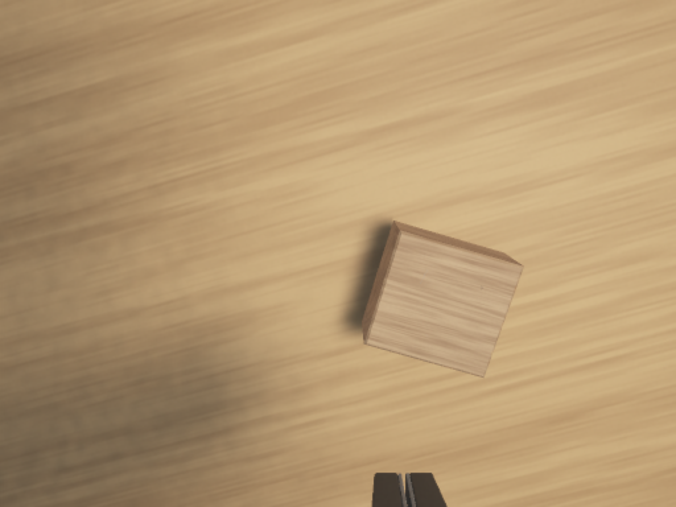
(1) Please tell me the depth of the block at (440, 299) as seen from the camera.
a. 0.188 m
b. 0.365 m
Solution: a
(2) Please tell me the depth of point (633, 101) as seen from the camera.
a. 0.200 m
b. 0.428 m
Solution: a
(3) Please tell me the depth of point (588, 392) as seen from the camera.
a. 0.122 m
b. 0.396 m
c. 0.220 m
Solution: c
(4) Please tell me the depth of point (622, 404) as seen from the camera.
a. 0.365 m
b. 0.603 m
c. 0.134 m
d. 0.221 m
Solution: d
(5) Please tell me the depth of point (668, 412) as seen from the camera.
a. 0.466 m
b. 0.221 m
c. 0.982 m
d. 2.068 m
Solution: b
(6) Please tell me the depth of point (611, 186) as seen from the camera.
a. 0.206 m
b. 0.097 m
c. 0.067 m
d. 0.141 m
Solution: a
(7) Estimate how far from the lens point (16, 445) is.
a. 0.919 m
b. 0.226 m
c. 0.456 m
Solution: b
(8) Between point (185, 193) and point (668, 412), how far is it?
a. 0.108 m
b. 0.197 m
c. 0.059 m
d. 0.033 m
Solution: b
